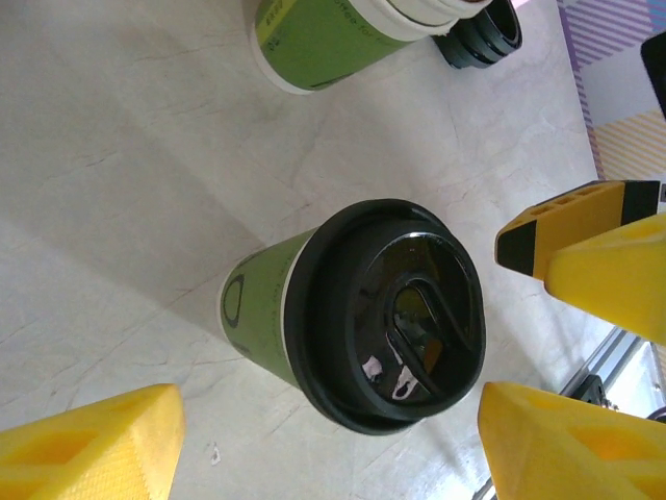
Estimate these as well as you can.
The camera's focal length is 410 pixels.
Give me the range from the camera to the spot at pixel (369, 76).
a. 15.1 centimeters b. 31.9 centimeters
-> b
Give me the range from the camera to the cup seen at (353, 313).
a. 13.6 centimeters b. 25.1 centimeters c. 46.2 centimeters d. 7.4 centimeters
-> a
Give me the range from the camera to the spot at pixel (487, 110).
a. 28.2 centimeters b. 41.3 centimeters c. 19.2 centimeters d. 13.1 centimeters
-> b
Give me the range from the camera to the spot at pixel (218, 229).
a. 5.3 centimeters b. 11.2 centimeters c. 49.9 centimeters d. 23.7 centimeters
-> d
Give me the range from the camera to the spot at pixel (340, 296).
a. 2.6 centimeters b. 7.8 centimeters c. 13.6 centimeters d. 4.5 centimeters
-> c
